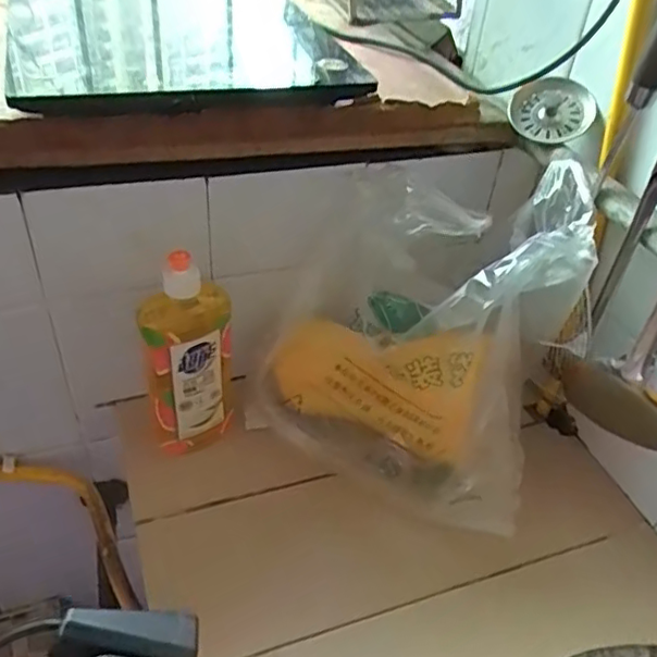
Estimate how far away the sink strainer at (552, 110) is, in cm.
61.0
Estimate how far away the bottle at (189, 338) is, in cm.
60.0
